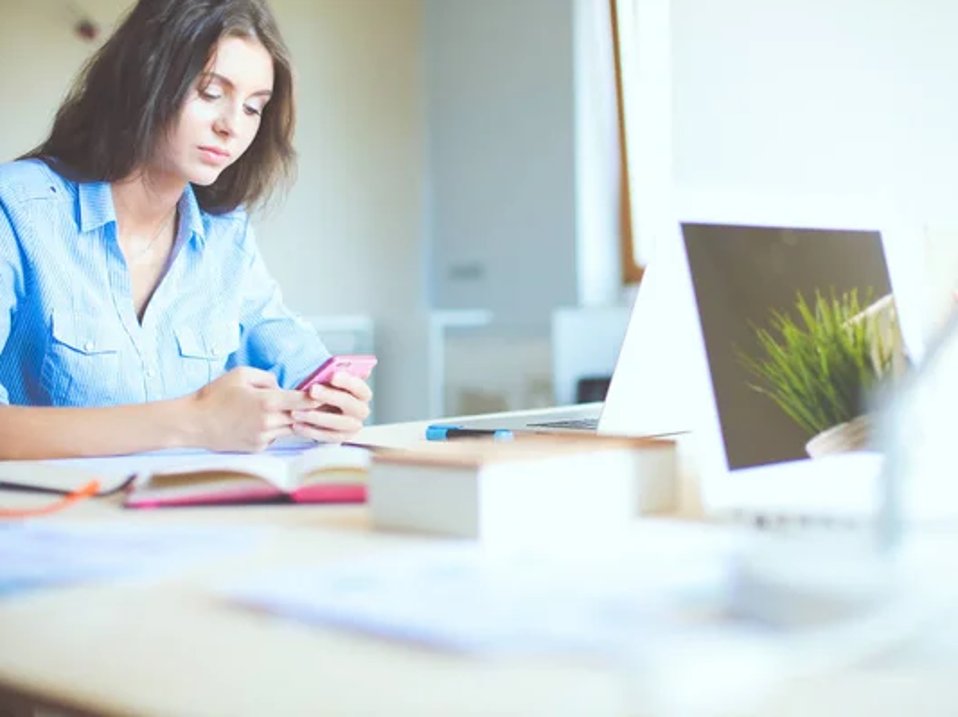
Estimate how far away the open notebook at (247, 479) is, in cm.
87.1
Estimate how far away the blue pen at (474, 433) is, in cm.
126.9
